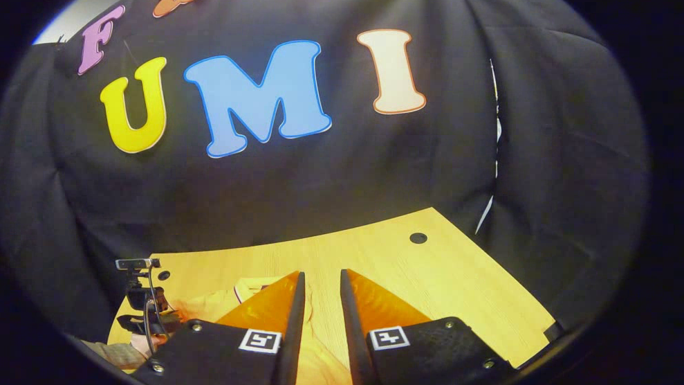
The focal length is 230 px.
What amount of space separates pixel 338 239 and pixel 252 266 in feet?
0.933

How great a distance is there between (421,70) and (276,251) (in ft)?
2.582

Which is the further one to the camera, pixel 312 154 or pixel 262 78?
pixel 312 154

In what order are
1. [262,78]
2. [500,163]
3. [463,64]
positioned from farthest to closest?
[500,163], [463,64], [262,78]

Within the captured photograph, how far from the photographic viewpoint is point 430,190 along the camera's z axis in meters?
0.757

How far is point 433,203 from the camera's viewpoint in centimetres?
77.5

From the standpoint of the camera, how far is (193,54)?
1.290 feet

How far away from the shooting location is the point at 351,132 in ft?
2.003

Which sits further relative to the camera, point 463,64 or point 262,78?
point 463,64

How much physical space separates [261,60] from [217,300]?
72.8 centimetres

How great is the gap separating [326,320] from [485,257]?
442mm

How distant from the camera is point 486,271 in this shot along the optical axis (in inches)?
17.62

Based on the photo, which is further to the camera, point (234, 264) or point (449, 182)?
point (449, 182)

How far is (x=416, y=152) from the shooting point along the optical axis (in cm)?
67.9

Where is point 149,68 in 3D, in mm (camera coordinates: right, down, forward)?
(-559, -408, 362)

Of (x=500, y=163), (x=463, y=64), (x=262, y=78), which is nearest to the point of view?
(x=262, y=78)

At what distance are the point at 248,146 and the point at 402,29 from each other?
62.1 centimetres

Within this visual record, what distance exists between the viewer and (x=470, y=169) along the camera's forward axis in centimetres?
73.4

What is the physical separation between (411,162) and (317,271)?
0.471 meters

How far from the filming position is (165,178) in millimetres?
519

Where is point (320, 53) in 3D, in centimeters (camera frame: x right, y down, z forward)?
(-4.9, -42.4, 49.0)

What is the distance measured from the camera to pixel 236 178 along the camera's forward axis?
58.5cm

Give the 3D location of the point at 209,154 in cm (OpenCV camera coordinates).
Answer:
(-36.8, -11.8, 53.3)
